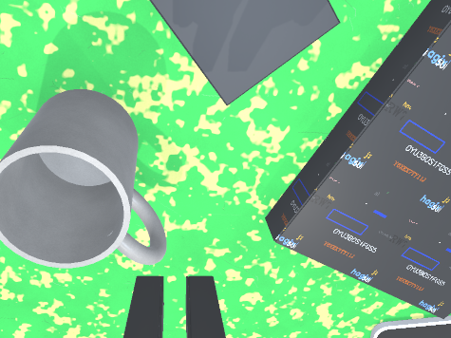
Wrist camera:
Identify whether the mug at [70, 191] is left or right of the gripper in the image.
left
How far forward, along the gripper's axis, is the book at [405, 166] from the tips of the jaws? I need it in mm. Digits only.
126
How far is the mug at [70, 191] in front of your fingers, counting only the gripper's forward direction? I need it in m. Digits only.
0.133
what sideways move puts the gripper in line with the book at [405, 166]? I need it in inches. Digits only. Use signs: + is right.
5.4
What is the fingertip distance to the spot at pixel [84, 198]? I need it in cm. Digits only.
14.5
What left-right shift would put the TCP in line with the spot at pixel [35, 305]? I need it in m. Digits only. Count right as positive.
-0.111
